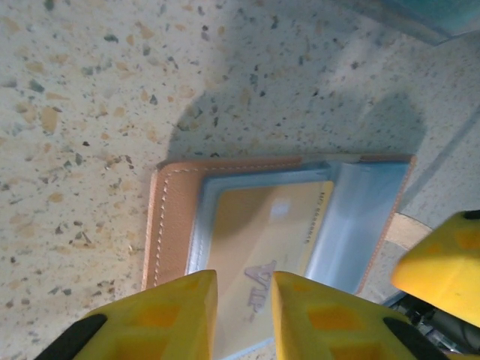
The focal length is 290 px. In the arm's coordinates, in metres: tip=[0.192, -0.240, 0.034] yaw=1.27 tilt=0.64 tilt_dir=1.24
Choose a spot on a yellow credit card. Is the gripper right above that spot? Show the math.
Yellow credit card: pixel (262, 225)
Where the gripper would land: (220, 261)
Offset right in the image: about 0.018 m
Offset up in the image: about 0.009 m
Image right, in the arm's axes = (cos(yaw), sin(yaw)) = (cos(1.27), sin(1.27)) = (0.296, 0.955)
Image up, in the arm's axes = (-sin(yaw), cos(yaw)) = (-0.955, 0.296)
Move = offset right * image right + offset up * image up = 0.018 * (0.296, 0.955) + 0.009 * (-0.955, 0.296) = (-0.003, 0.020) m
Goal = tip + move = (0.192, -0.240) + (-0.003, 0.020) = (0.189, -0.220) m
Length of the move = sqrt((-0.003)^2 + 0.020^2) = 0.02022 m
Lined up (within 0.02 m)? 0.02022 >= 0.02, so no
